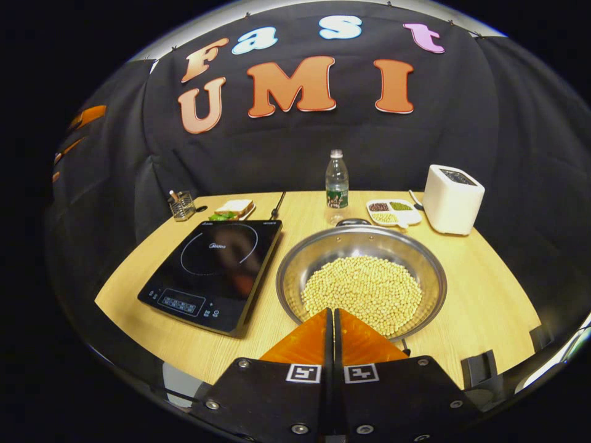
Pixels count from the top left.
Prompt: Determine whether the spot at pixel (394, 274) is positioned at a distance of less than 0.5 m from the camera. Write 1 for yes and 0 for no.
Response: 1

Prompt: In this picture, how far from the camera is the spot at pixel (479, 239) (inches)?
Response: 13 in

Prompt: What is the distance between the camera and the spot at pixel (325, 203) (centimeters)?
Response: 66 cm

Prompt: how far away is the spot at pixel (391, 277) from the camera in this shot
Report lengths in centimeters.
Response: 29 cm

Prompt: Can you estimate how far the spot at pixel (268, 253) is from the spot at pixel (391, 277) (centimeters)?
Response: 22 cm

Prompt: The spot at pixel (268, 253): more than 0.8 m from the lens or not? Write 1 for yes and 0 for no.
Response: 0

